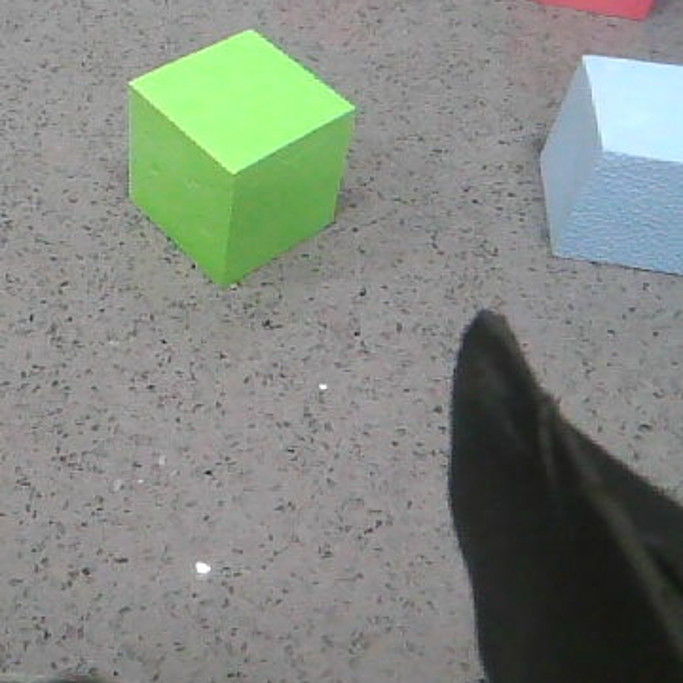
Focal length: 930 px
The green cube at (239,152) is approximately 91 mm in width.
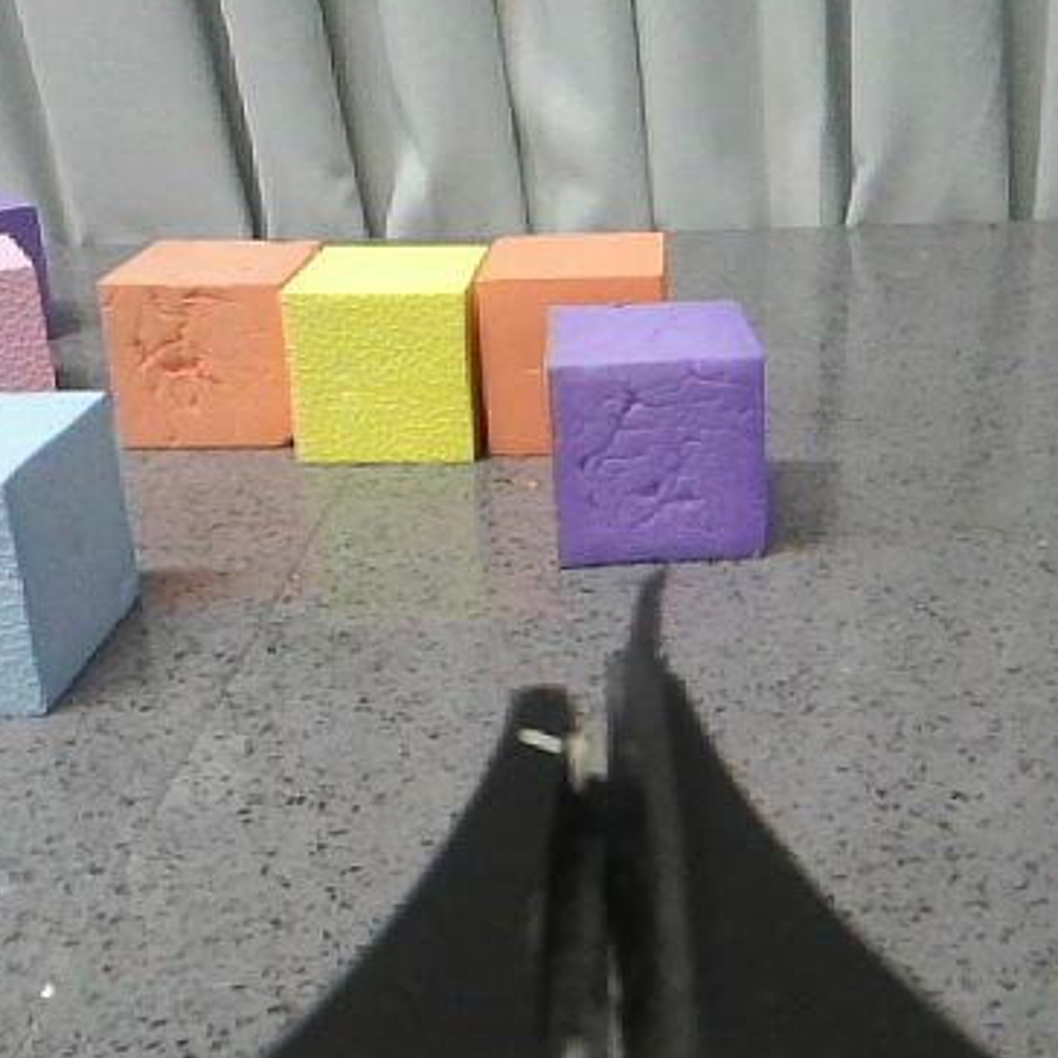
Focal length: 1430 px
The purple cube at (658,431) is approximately 57 mm in width.
